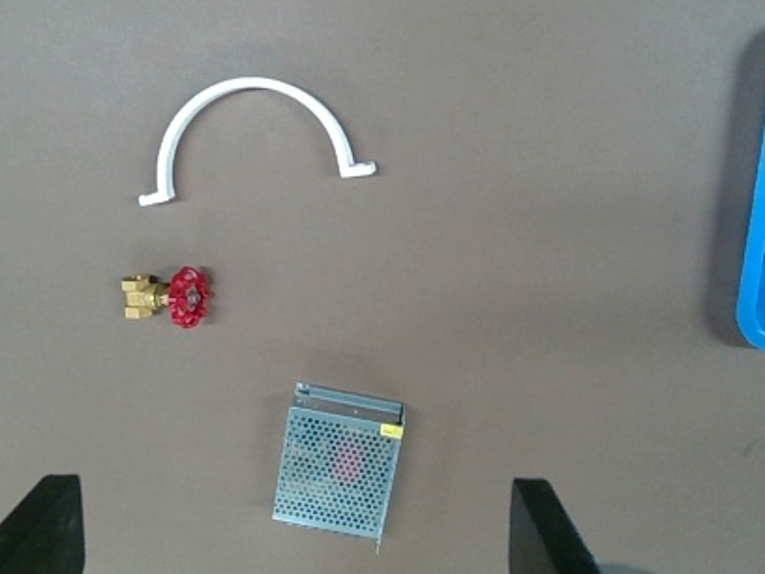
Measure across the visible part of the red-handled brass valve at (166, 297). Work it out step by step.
True size ≈ 7.2 cm
Endpoints: (126, 297), (209, 297)
Apparent size = 209 - 126 = 83 px
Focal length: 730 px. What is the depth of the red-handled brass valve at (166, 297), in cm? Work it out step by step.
Depth = focal length × true size / apparent size = 730 × 7.2 / 83 = 63.3 cm
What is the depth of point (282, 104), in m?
0.61
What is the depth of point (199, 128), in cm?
62.0
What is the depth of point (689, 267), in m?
0.61
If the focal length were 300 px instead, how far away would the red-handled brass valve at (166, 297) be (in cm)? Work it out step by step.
Depth = focal length × true size / apparent size = 300 × 7.2 / 83 = 26.0 cm
